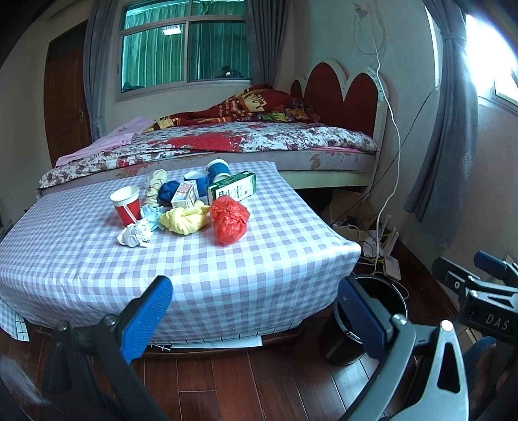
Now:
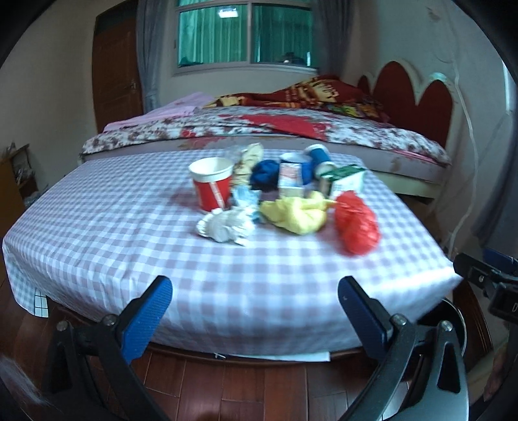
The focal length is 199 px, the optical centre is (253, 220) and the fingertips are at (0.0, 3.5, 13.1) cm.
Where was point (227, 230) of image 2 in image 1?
[133, 238]
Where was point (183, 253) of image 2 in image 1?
[109, 257]
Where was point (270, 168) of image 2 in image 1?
[170, 188]
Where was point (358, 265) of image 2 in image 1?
[225, 252]
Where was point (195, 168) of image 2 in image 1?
[113, 196]
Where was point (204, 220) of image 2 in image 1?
[121, 233]
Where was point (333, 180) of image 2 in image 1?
[216, 189]
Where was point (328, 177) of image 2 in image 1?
[212, 187]
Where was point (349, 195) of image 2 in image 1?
[221, 199]
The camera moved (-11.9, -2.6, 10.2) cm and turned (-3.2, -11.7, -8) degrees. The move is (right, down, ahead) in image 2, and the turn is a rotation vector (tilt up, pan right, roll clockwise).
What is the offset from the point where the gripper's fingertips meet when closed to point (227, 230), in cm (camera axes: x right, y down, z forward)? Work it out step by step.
Match in image 1: (133, 238)
Lens distortion: too large to triangulate
Depth ≈ 25.4 cm
Right of the camera = (x − centre x) × depth / focal length = (227 − 253) × 25.4 / 199 = -3.3 cm
Down from the camera = (y − centre y) × depth / focal length = (230 − 220) × 25.4 / 199 = 1.3 cm
Offset = (right, down, depth) − fingertips = (-3.3, 1.3, 25.4) − (0.0, 3.5, 13.1) = (-3.3, -2.2, 12.3) cm
Between the fingers? no
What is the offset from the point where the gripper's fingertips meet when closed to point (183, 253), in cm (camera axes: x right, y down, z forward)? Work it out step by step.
Match in image 1: (109, 257)
Lens distortion: too large to triangulate
Depth ≈ 25.1 cm
Right of the camera ≈ -9.4 cm
Down from the camera ≈ 4.4 cm
Offset = (right, down, depth) − fingertips = (-9.4, 4.4, 25.1) − (0.0, 3.5, 13.1) = (-9.4, 0.9, 12.0) cm
Between the fingers? no
